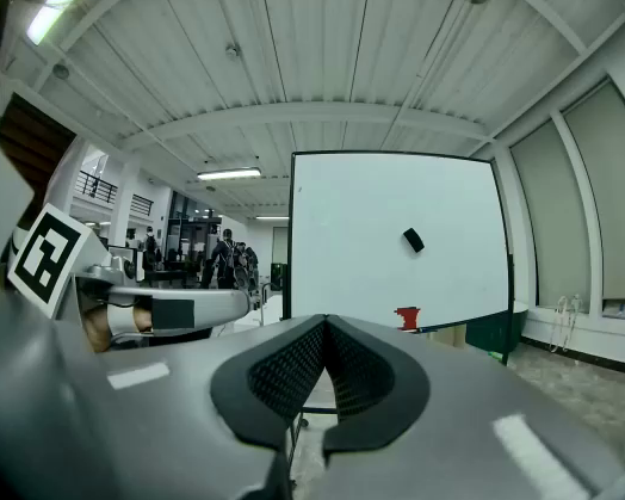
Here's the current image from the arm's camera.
* **straight-line distance the spot at (401, 238) to the spot at (344, 153) (inches):** 18.3
* **further back: the spot at (344, 153) or the spot at (183, 209):** spot at (183, 209)
* **the spot at (361, 135) depth value (inches):** 77.8
* **dist the spot at (317, 167) to the spot at (361, 135) (inches):** 68.3
* **shallower of the spot at (390, 76) and the spot at (317, 167):** spot at (317, 167)
* **Distance (the spot at (183, 209), the spot at (414, 96)) (inches):** 185.4
